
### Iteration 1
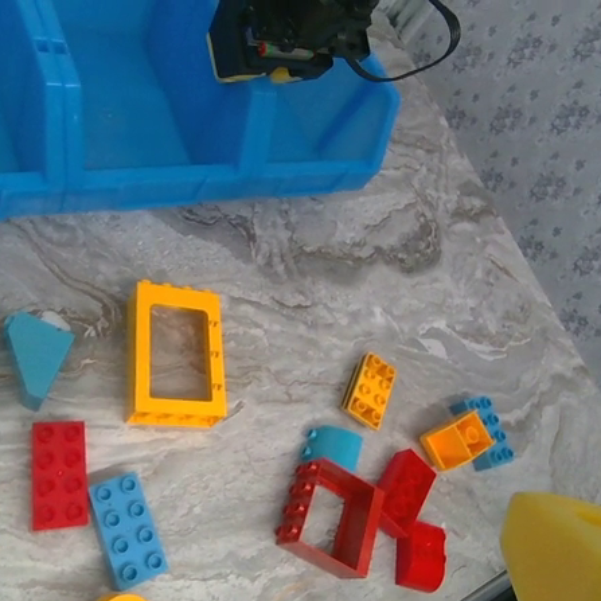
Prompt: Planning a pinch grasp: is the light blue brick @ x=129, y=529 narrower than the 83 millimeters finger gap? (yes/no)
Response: yes


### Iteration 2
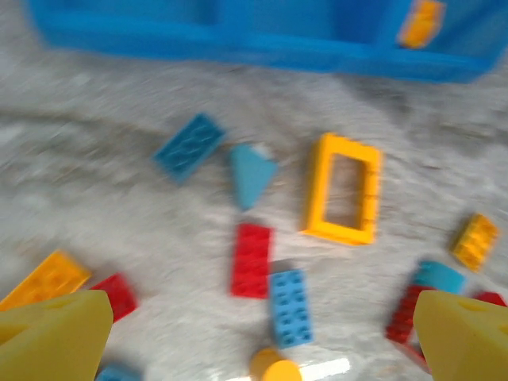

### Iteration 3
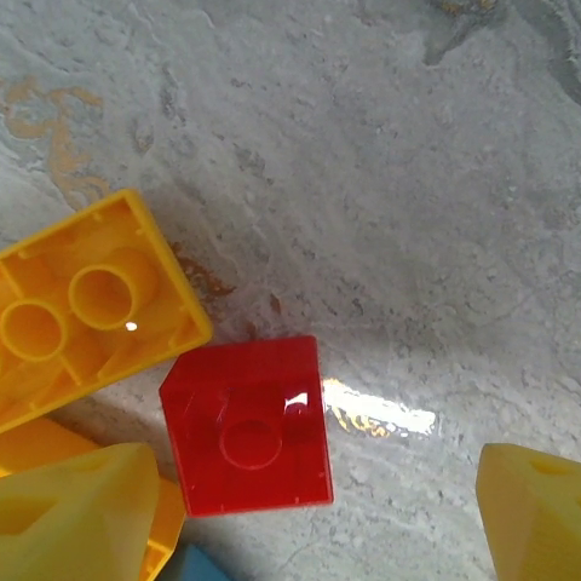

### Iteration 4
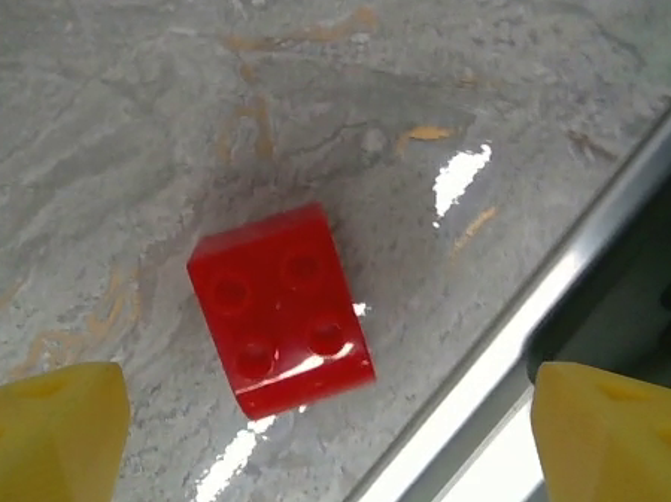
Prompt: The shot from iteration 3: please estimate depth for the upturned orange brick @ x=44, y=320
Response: The camera is 94 millimeters from the upturned orange brick @ x=44, y=320.

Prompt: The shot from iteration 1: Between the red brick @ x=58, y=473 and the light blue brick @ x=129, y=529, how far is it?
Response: 54 millimeters or so.

